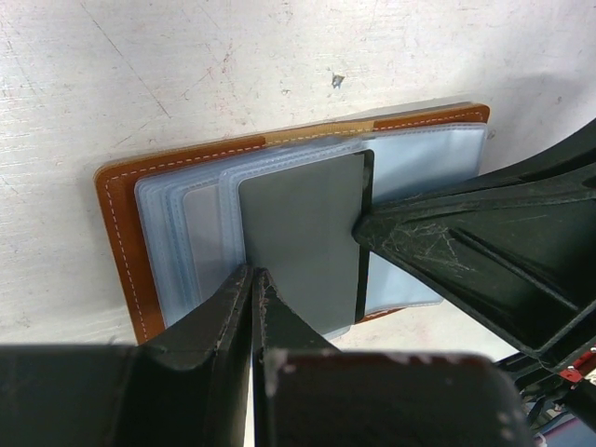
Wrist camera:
Question: what depth is point 216,219 at
Give it in inches.
Answer: Depth: 5.4 inches.

Question: Need to know the nearer one: point 321,279 or point 52,30.
Answer: It's point 52,30.

Question: Which has the larger distance to the camera, point 358,30 or point 6,100?
Answer: My answer is point 358,30.

